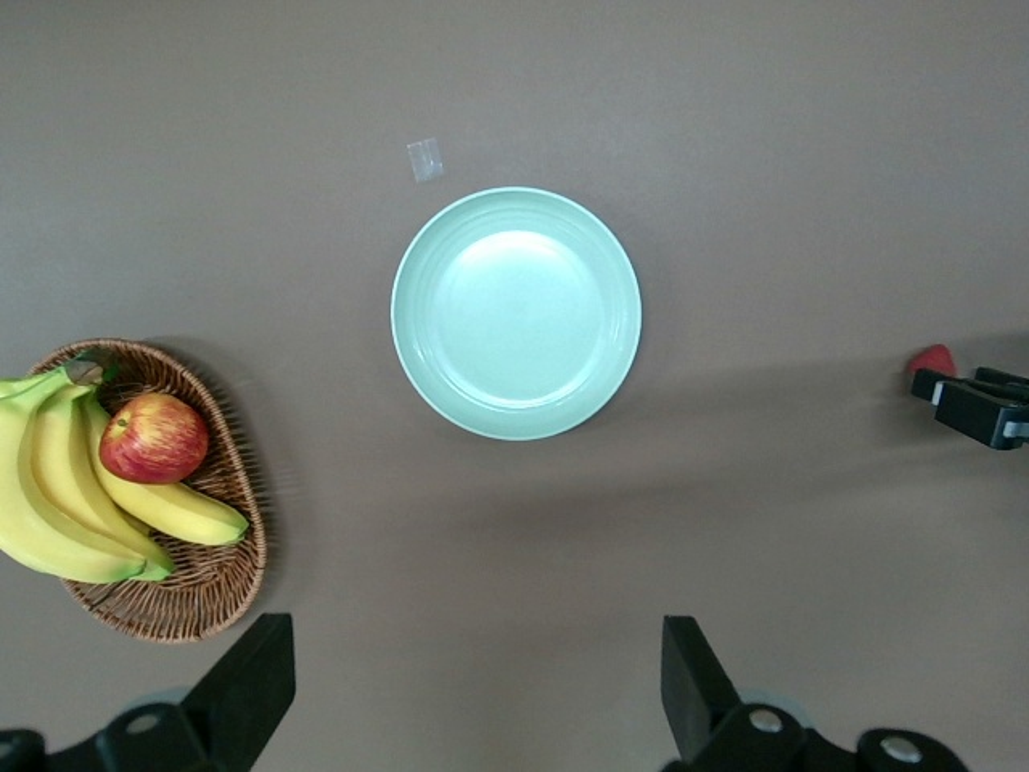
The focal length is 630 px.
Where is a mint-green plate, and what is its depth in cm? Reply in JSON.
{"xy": [516, 309], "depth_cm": 50.6}
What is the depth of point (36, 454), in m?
0.475
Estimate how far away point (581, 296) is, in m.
0.500
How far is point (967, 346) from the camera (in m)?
0.486
